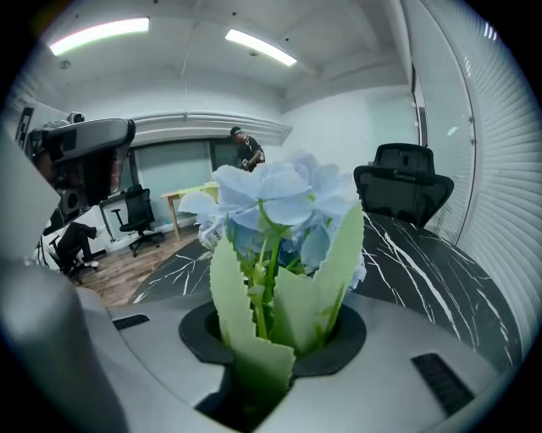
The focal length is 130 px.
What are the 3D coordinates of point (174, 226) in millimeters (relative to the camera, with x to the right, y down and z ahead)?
(-1475, 138, 1670)

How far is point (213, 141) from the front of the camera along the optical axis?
246.5 centimetres

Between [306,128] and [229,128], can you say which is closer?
[229,128]

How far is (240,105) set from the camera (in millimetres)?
2250

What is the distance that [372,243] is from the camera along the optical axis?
0.873 ft

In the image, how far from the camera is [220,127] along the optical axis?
2.22m

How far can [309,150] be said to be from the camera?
2.82m

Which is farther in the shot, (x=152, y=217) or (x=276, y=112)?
(x=276, y=112)

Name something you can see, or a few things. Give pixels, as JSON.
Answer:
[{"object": "table", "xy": [439, 279]}, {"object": "chair", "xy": [405, 189]}, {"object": "flowers", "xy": [279, 203]}]

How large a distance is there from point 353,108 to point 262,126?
6.407 ft

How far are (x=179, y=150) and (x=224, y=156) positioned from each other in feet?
3.27

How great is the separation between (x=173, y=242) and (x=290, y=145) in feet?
11.30

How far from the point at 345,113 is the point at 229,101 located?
240.0cm

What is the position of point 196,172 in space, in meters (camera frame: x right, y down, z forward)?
(-1.628, -0.967, 2.425)

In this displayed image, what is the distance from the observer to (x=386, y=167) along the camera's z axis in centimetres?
45.6

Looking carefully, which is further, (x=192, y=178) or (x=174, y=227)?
(x=192, y=178)

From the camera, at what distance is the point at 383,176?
0.49 m

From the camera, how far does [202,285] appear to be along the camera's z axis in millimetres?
192
